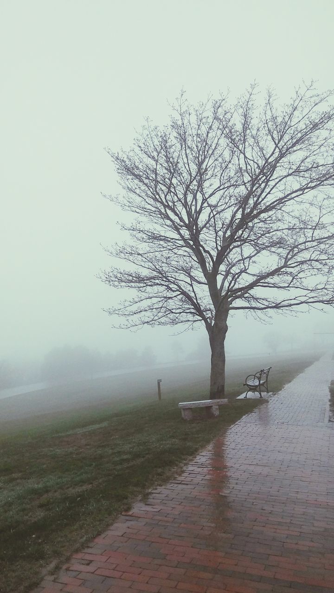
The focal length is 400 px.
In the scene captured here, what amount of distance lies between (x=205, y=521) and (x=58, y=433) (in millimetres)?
8261

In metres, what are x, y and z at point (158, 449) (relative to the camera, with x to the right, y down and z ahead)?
(-0.15, 2.79, 7.29)

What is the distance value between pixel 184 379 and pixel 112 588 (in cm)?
4488

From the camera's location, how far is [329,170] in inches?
470

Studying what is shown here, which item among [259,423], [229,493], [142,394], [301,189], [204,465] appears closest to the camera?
[229,493]

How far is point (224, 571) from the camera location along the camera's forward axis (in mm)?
3400

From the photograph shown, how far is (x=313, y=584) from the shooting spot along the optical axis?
318 centimetres

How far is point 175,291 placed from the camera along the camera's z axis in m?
13.3

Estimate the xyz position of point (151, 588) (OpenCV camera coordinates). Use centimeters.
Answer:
(-13, 236, 322)

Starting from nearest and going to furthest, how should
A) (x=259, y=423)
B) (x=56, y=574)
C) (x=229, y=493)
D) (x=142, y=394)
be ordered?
(x=56, y=574), (x=229, y=493), (x=259, y=423), (x=142, y=394)

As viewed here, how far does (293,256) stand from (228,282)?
219 centimetres

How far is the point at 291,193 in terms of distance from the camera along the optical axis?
40.3 feet

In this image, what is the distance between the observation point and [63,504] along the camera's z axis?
5000 mm

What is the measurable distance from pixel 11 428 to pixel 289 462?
62.0ft

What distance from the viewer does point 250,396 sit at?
1380 centimetres

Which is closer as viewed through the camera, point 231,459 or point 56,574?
point 56,574

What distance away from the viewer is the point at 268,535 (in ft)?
13.2

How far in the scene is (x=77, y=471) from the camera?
649cm

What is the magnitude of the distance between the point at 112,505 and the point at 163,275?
28.9ft

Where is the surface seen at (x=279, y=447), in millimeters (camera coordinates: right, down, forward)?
(2055, 2756, 7266)

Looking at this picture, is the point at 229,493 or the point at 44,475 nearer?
the point at 229,493

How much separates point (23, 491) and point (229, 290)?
8.67 m

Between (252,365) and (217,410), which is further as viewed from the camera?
(252,365)
